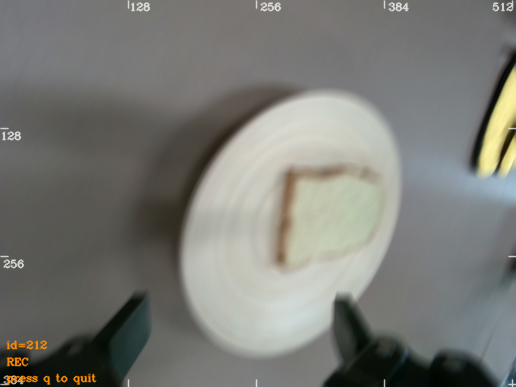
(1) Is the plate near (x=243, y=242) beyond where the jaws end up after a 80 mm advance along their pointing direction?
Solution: yes
